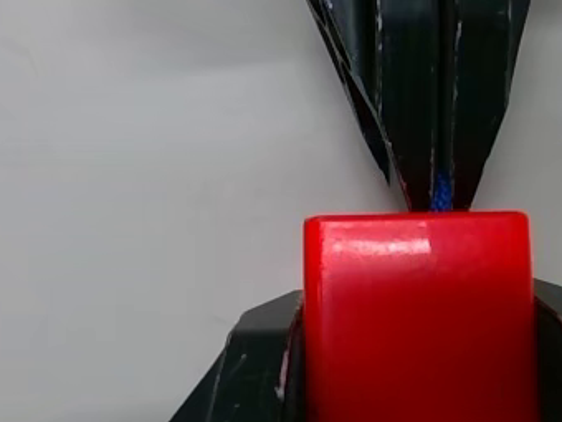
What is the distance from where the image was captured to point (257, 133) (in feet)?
0.376

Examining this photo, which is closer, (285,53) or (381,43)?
(381,43)

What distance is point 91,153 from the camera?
117 millimetres

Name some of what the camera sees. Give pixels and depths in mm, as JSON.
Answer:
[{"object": "red cube", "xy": [420, 333], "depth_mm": 77}]

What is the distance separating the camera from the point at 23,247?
0.113 meters

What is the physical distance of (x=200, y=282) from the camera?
0.108 meters

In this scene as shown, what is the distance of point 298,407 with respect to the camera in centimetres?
7.2

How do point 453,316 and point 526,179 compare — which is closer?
point 453,316

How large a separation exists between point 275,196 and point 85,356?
0.133ft

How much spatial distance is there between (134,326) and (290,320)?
0.038 metres

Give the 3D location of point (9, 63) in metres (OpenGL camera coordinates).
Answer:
(-0.049, 0.026, -0.124)

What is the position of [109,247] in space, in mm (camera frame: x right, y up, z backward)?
(-28, -6, -112)

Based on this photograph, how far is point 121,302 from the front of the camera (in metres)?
0.108

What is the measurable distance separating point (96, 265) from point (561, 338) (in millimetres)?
75

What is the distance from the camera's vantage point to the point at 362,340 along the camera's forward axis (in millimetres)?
78

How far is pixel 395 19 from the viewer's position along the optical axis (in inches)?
3.28
